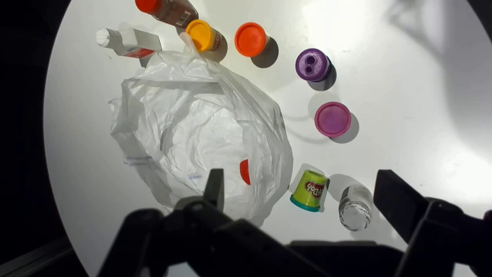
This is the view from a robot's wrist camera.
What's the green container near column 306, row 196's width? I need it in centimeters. 3.9 centimeters or so.
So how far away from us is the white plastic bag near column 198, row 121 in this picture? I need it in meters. I'd say 0.551 meters.
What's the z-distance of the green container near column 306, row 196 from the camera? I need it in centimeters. 43.8 centimeters.
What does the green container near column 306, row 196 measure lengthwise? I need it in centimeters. It's 6.1 centimeters long.
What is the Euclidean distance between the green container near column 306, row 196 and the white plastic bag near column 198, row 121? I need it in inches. ~9.9 inches
